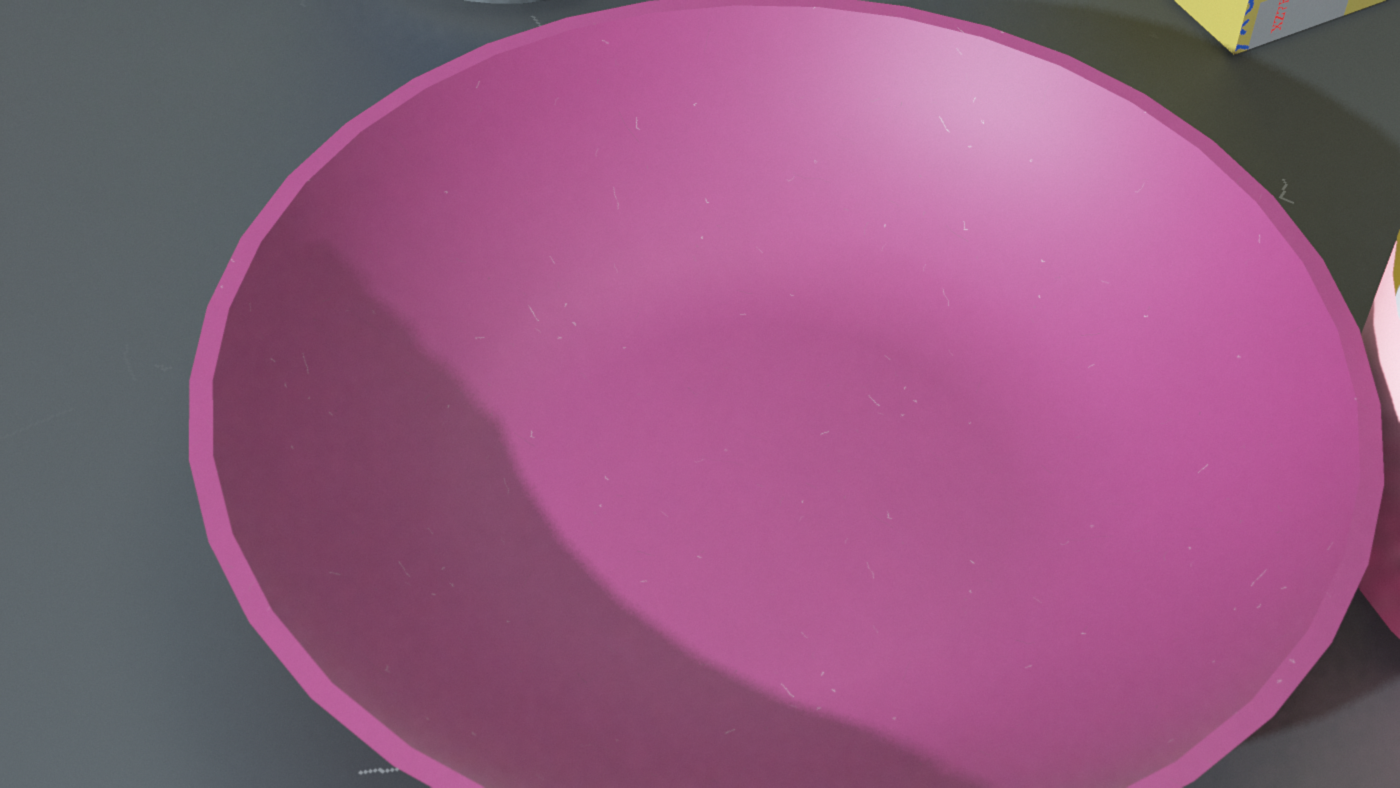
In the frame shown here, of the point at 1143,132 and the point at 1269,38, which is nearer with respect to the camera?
the point at 1143,132

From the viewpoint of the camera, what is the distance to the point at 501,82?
12.33 inches

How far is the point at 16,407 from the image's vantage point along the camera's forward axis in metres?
0.306

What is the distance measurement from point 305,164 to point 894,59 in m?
0.094

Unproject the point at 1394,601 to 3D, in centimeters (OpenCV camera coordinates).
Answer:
(9.5, 2.9, 28.0)

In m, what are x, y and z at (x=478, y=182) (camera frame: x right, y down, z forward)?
(-0.034, -0.032, 0.312)

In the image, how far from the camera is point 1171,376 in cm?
29.6

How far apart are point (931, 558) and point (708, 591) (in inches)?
1.25

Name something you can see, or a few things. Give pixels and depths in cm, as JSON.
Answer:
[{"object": "bowl", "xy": [784, 415], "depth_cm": 30.2}]

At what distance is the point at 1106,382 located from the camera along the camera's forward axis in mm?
301

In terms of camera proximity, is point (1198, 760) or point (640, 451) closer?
point (1198, 760)

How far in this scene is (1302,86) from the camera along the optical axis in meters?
0.362

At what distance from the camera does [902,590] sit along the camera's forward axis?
28.1 centimetres

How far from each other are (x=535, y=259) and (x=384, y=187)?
2.6 cm

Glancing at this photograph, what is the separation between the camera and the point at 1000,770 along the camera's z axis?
0.252 meters

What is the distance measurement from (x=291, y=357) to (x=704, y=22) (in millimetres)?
87

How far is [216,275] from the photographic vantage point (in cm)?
32.6

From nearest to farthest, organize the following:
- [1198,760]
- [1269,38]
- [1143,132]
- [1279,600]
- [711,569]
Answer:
[1198,760] → [1279,600] → [711,569] → [1143,132] → [1269,38]
